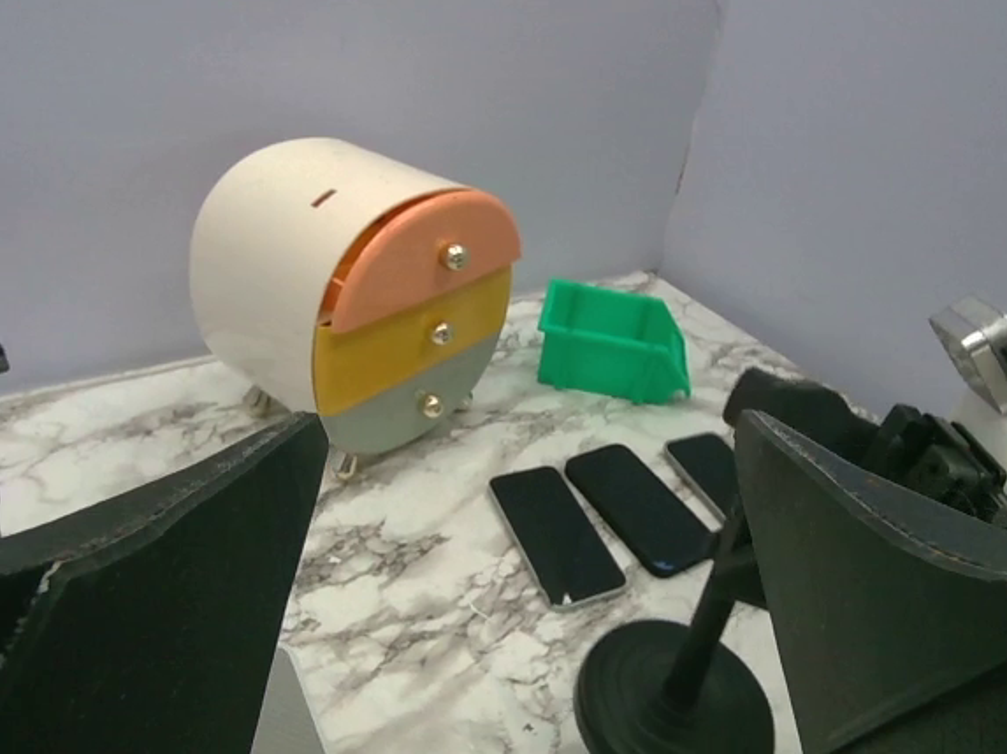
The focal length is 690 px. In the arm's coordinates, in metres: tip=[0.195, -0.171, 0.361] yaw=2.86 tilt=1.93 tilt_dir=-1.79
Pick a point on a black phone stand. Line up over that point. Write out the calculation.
Black phone stand: at (663, 688)
Going straight down, the gripper lands: below the image
Offset right in the image ≈ 0.103 m
Offset up in the image ≈ 0.110 m
Image right, in the arm's axes = (cos(yaw), sin(yaw)) = (cos(2.86), sin(2.86)) = (-0.961, 0.278)
Image up, in the arm's axes = (-sin(yaw), cos(yaw)) = (-0.278, -0.961)
Move = offset right × image right + offset up × image up = 0.103 × (-0.961, 0.278) + 0.110 × (-0.278, -0.961) = (-0.130, -0.077) m
New position = tip + move = (0.195, -0.171) + (-0.130, -0.077) = (0.065, -0.248) m
Distance to move = √((-0.130)² + (-0.077)²) = 0.151 m
Lined up before moving (within 0.02 m)? 0.151 ≥ 0.02, so no
